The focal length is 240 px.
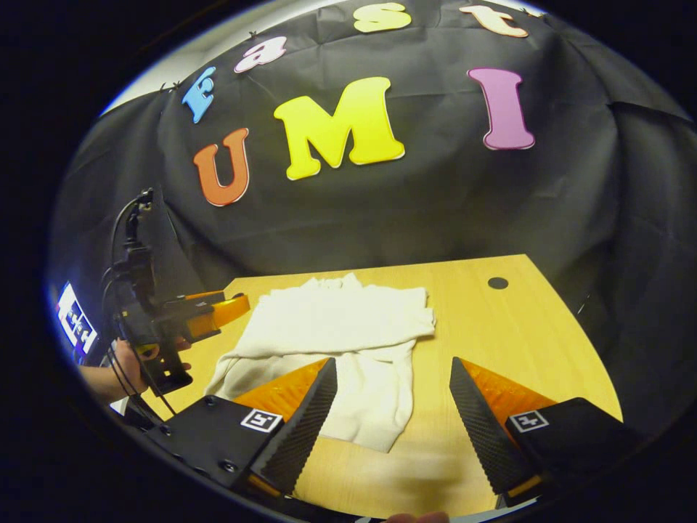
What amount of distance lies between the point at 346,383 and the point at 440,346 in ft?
0.628

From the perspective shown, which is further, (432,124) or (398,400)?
(432,124)

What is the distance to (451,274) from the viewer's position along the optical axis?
59.8 cm

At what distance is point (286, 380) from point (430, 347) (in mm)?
354

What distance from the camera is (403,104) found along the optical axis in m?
0.478

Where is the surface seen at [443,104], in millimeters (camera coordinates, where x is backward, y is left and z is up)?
(-442, -222, 477)

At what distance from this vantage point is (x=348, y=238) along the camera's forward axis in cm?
73.2

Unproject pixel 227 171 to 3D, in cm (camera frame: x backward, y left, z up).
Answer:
(-73.8, 47.5, 37.7)

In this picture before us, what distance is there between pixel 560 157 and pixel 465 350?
652 millimetres

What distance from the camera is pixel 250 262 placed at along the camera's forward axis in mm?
918

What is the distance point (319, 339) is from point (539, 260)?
0.706m

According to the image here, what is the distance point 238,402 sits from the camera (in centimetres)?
8.5

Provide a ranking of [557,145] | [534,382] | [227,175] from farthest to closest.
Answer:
[227,175] → [557,145] → [534,382]

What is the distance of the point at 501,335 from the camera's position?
0.355 metres

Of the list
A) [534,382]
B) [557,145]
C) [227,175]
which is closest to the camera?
[534,382]

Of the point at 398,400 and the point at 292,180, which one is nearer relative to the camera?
the point at 398,400

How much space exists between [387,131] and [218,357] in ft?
2.633

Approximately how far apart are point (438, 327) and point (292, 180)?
627 mm

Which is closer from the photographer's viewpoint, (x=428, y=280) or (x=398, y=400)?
(x=398, y=400)

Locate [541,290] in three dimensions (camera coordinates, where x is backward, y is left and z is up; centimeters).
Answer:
(-41.5, -46.1, -8.0)

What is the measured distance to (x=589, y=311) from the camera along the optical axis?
0.481 meters

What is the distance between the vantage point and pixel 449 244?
0.642 m

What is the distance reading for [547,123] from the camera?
13.78 inches
